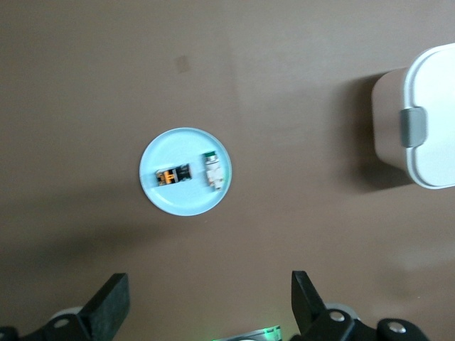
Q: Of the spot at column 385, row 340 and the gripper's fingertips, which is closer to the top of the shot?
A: The gripper's fingertips
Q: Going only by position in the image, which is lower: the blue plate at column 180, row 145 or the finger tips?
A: The finger tips
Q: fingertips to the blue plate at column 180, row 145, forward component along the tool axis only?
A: About 41.1 cm
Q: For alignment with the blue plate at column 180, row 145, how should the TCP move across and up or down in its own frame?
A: Left: 9.1 cm, up: 8.3 cm
